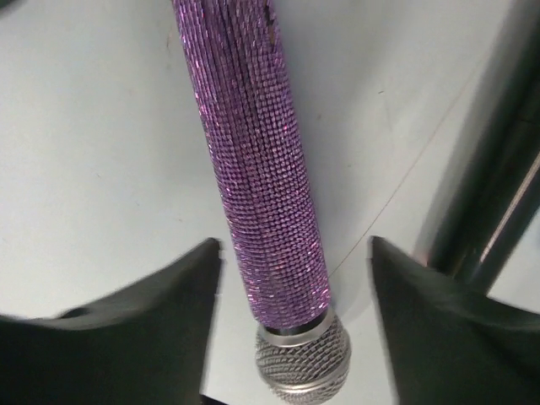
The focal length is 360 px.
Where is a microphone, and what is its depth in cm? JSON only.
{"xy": [229, 35], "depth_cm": 12.6}
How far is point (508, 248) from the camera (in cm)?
16.7
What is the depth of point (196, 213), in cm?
18.7
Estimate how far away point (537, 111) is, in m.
0.143
